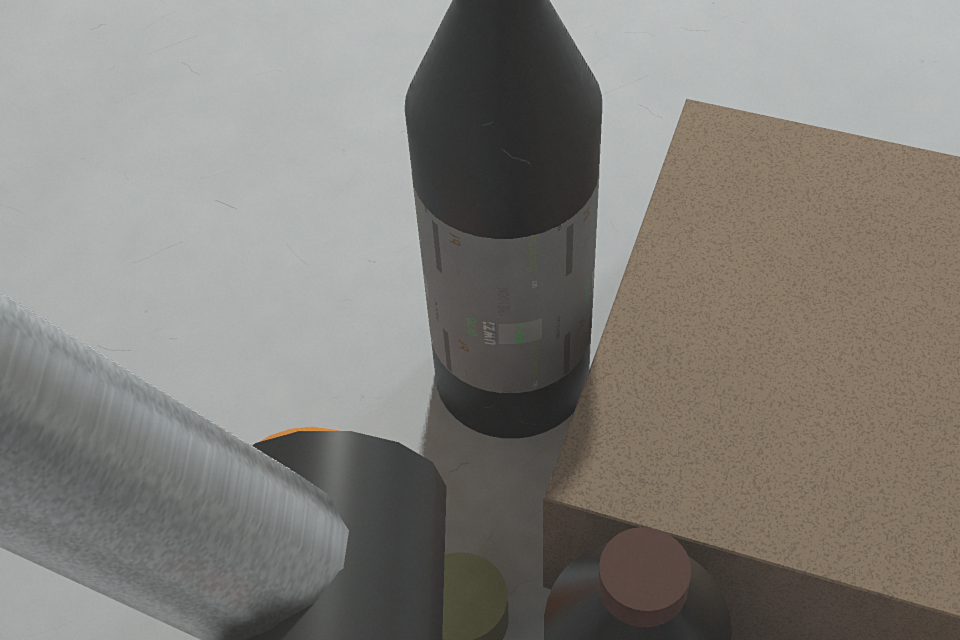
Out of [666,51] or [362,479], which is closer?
[362,479]

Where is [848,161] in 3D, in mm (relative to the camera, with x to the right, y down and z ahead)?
(172, -74, 634)

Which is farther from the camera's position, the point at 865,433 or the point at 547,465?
the point at 547,465

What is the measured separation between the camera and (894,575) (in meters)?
0.51

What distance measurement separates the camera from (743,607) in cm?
55.2

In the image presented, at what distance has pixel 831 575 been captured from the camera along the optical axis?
20.16 inches

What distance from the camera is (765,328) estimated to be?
0.58 m

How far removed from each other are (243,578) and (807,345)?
312 mm

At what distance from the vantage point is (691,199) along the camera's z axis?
2.048ft

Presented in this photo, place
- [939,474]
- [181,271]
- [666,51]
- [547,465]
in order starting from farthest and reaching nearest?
[666,51] > [181,271] > [547,465] > [939,474]

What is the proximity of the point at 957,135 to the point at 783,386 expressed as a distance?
10.58 inches

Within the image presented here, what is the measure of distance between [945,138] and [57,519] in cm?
58.7

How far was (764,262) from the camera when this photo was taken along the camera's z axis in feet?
1.97

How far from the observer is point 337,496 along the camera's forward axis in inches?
14.71

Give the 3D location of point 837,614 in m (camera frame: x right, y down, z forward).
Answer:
(0.140, 0.115, 0.530)

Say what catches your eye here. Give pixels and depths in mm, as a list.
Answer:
- cylinder [473, 599]: 575 mm

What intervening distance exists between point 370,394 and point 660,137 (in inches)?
8.98

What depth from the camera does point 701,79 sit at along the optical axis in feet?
2.58
